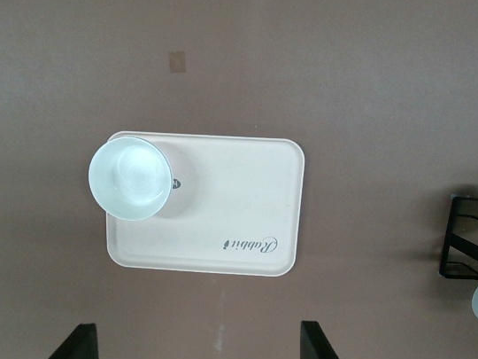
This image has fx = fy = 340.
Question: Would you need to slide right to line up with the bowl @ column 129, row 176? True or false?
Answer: false

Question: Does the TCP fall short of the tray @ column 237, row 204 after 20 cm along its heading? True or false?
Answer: true

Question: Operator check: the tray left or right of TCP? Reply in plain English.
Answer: Horizontally, the tray is offset from the gripper to the right.

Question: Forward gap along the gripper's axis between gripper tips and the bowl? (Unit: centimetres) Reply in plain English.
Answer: Depth-wise, along the approach, the bowl lies in front of the fingers by 37.1 cm.

